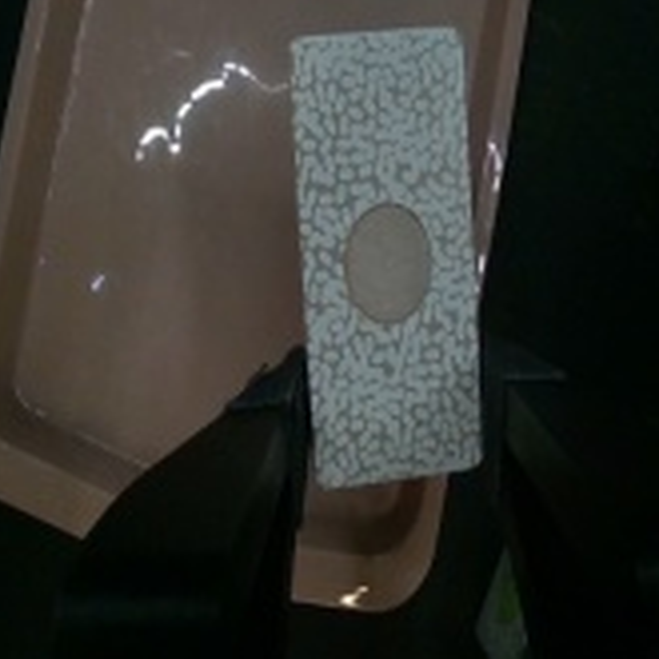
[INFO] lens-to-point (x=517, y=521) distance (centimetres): 12
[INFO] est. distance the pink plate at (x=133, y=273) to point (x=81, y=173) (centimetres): 3
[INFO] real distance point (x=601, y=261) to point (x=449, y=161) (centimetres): 11
